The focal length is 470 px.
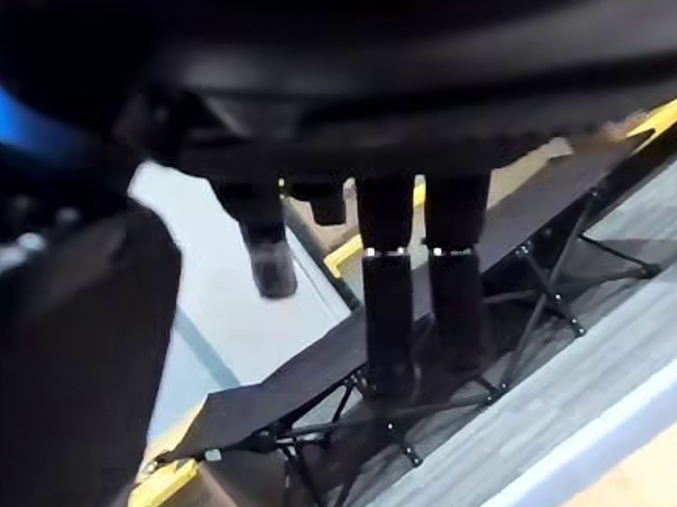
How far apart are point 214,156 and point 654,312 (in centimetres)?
164.8

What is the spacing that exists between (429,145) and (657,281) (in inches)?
70.67

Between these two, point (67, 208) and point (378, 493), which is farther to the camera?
point (378, 493)

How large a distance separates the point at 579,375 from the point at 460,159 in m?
1.48

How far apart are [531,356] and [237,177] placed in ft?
5.47

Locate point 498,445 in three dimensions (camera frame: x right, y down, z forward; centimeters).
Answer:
(43.6, 52.2, 126.6)

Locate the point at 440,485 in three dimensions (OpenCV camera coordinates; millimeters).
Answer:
(280, 631, 1252)

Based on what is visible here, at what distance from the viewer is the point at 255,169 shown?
0.07m

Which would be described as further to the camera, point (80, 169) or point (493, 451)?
point (493, 451)

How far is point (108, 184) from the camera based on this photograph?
6.6 cm

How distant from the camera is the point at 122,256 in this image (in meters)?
0.07

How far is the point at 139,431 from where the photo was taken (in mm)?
78

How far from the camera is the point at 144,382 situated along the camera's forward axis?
7.6cm

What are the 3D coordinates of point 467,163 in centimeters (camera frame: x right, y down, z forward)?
(1.9, -1.3, 7.0)

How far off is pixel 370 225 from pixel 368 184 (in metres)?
0.01

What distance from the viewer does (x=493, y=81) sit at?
0.179 feet

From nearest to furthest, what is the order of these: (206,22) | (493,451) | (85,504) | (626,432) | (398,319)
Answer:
(206,22) < (85,504) < (398,319) < (626,432) < (493,451)

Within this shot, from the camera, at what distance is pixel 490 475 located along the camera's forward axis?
118.0cm

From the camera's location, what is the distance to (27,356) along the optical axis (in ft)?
0.20

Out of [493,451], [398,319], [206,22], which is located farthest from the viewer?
[493,451]

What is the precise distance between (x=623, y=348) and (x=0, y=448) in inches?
60.83

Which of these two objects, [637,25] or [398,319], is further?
[398,319]

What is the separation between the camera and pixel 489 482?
1.16 m
